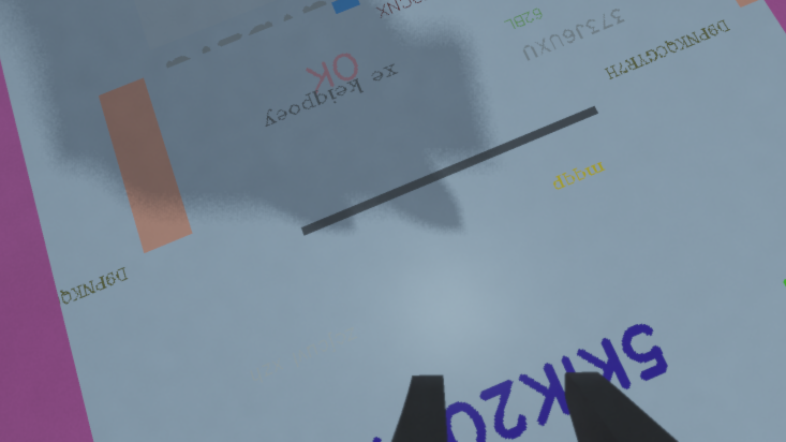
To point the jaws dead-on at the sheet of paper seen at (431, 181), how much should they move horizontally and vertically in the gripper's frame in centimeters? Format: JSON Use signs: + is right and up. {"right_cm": -1.3, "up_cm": 2.7}
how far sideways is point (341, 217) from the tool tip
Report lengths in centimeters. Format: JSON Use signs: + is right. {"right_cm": -3.7}
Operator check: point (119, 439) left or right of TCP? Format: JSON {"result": "left"}
